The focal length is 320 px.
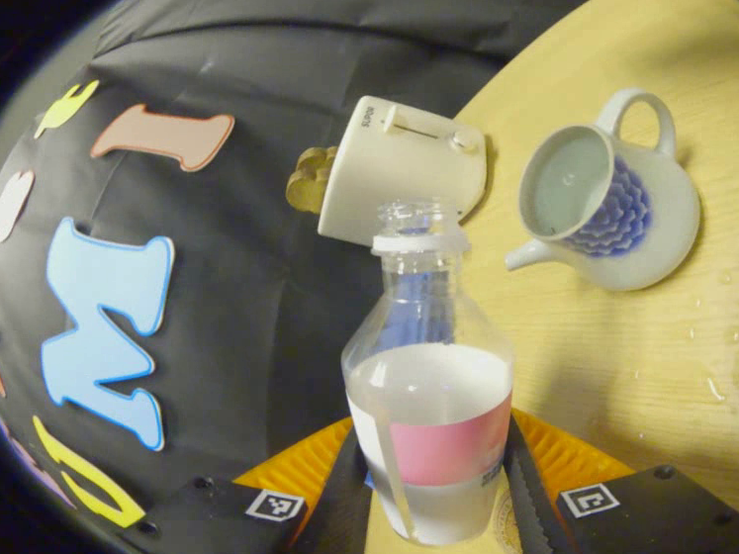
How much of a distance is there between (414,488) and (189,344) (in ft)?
1.417

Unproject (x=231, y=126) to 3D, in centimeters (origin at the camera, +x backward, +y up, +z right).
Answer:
(-45.6, 29.2, -25.1)

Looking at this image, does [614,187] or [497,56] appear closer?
[614,187]

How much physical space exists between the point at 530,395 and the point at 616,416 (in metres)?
0.073

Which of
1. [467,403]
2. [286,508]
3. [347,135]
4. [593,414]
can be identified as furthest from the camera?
[347,135]

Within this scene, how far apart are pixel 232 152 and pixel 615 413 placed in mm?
590

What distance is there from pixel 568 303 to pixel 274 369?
0.407 metres

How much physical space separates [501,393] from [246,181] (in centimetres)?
49.0

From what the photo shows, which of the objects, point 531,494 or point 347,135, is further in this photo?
point 347,135

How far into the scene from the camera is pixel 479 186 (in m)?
0.307

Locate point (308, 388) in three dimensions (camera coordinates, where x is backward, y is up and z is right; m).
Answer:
(-0.452, -0.191, -0.099)

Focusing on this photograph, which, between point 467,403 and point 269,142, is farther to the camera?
point 269,142

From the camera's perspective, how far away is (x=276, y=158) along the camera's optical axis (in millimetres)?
473

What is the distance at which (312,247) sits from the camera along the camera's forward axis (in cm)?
47.5

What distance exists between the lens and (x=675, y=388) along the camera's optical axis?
89mm

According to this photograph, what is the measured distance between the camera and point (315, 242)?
18.76 inches

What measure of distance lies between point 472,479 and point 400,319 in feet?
0.253

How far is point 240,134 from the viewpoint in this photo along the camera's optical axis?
0.460 m

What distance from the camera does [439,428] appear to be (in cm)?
8.6

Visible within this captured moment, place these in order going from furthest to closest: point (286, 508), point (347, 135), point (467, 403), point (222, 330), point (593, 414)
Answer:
point (222, 330) → point (347, 135) → point (593, 414) → point (467, 403) → point (286, 508)

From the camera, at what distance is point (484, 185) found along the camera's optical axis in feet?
1.018

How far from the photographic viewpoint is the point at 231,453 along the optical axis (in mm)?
406

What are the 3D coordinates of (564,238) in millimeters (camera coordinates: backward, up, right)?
(-108, 18, 77)
